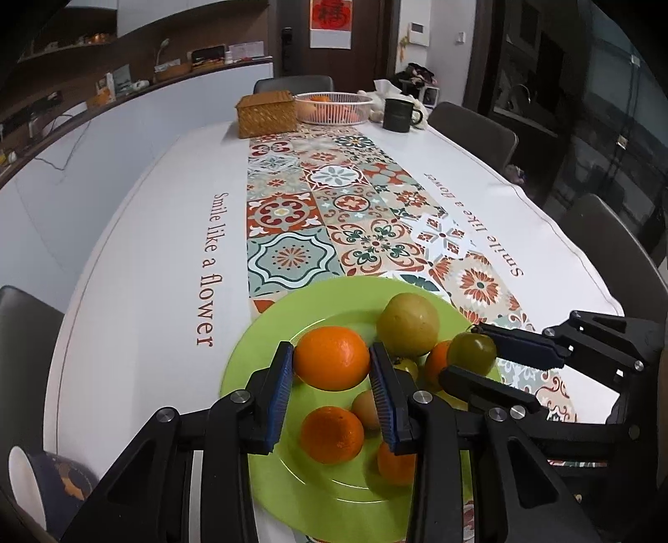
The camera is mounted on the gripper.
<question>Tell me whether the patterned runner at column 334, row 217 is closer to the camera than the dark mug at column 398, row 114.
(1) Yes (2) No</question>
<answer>1</answer>
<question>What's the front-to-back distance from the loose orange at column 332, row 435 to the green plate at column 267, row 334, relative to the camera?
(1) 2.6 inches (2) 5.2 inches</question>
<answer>1</answer>
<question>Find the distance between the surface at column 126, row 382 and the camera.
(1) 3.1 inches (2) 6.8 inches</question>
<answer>2</answer>
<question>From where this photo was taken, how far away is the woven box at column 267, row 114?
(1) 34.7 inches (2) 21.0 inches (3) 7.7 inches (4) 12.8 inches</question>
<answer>2</answer>
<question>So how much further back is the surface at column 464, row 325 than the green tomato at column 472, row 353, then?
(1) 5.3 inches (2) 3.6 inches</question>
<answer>2</answer>
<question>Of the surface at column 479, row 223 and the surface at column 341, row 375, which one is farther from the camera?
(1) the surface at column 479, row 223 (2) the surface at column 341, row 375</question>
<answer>1</answer>
